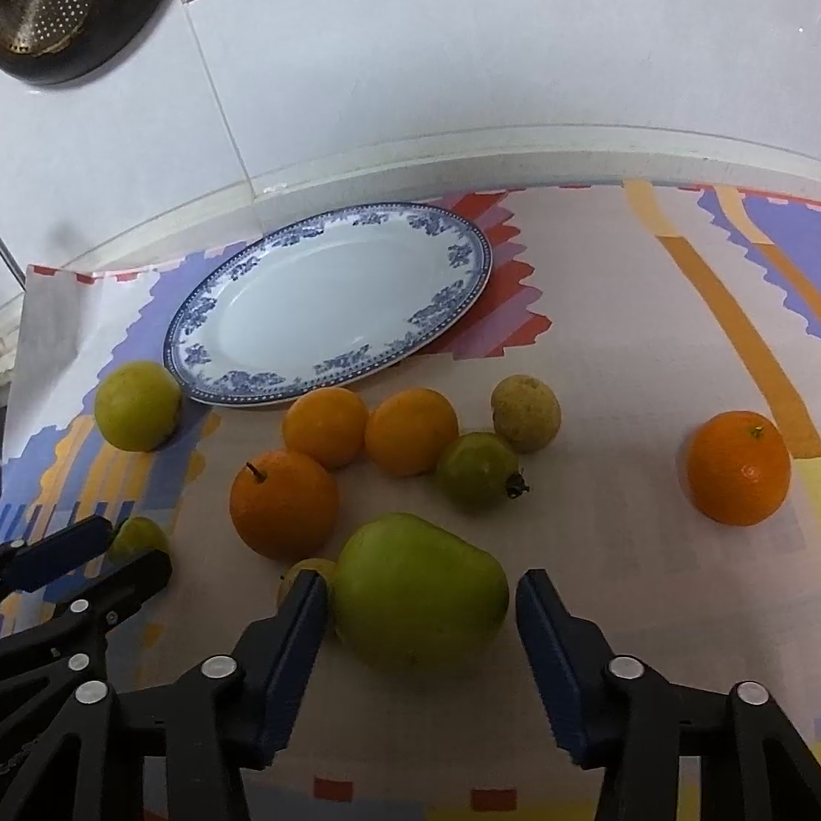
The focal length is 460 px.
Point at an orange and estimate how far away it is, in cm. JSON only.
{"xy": [737, 460], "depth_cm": 12.3}
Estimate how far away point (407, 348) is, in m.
0.208
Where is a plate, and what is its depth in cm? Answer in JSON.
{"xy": [334, 297], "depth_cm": 26.8}
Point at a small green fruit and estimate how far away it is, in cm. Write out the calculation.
Location: (478, 473)
Edge pixels: (438, 485), (517, 456)
Size in pixels = √((517 - 438)² + (485 - 456)²) = 84 px
True size ≈ 2.8 cm
Distance = focal length × true size / size in pixels = 460 × 2.8 / 84 = 15.3 cm
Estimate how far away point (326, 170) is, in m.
0.318
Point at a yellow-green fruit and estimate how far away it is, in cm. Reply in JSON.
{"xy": [138, 400], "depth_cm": 19.4}
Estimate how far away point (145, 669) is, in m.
0.145
